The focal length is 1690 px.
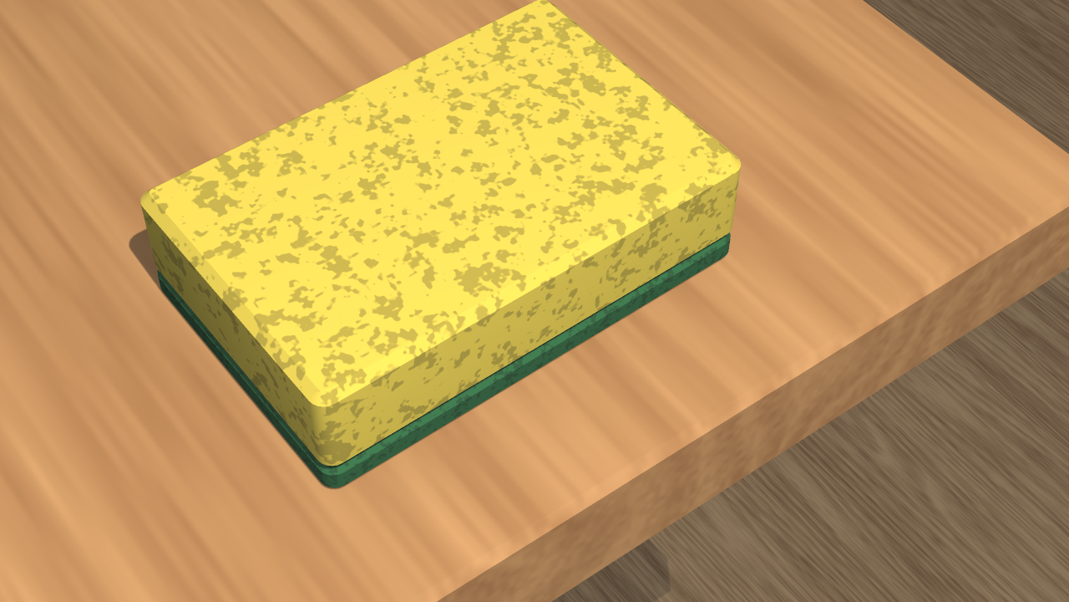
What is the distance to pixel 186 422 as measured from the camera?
32.3 cm

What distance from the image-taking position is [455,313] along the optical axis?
1.002ft

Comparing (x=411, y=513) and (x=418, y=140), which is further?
(x=418, y=140)

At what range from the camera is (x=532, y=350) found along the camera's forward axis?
32.8 cm

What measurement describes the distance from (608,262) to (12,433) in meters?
0.118

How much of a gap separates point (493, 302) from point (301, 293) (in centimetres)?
3.5

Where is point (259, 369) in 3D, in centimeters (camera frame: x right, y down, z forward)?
(-5.1, 1.3, 31.1)

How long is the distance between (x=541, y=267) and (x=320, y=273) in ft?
0.134

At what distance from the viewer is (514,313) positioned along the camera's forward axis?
313mm

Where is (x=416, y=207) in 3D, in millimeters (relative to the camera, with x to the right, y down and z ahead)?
(-23, -18, 323)

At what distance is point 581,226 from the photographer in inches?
12.60

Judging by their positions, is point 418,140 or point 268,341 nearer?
point 268,341

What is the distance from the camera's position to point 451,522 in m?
0.309

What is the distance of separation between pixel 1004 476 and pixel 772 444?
102.4cm

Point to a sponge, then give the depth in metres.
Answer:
(439, 234), 0.318 metres

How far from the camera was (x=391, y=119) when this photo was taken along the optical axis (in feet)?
1.111

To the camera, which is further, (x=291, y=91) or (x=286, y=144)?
(x=291, y=91)

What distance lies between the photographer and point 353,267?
1.026ft
